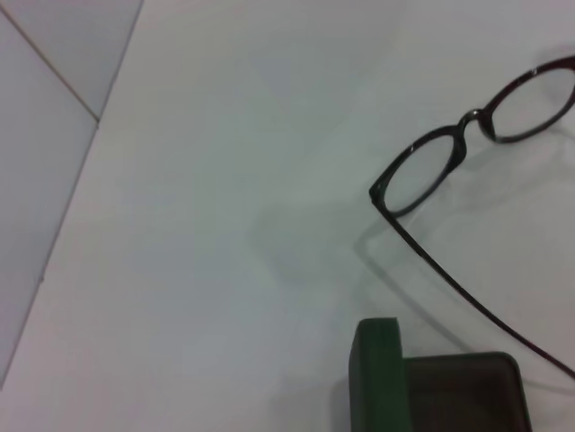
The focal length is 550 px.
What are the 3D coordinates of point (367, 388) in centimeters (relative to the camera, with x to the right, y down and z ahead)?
(3.3, 6.5, 21.0)

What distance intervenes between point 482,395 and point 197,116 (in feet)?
0.92

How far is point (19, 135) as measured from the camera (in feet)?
1.20

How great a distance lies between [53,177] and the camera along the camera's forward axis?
0.40 m

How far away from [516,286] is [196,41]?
322mm

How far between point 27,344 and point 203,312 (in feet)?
0.40

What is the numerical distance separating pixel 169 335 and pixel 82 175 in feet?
0.53

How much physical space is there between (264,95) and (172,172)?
9.0 cm

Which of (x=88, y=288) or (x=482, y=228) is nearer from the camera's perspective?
(x=482, y=228)

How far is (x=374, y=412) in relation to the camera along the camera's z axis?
20.5 centimetres

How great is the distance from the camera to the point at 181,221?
37.6 cm

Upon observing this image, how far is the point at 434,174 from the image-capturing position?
33.9 centimetres

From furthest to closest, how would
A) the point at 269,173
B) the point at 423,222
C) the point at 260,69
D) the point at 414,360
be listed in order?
the point at 260,69
the point at 269,173
the point at 423,222
the point at 414,360

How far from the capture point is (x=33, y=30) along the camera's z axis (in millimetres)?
380

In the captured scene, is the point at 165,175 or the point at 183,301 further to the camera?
the point at 165,175

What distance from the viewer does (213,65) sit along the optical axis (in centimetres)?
44.7

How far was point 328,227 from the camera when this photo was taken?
341 mm

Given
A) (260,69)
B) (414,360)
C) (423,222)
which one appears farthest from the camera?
(260,69)

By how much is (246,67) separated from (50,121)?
15.1 cm

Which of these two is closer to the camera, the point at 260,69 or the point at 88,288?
the point at 88,288

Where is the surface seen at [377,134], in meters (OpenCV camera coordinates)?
(0.064, -0.056, 0.366)

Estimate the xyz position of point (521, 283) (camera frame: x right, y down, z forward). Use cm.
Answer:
(12.7, 3.5, 29.1)

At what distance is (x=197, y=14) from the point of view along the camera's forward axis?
0.48 m
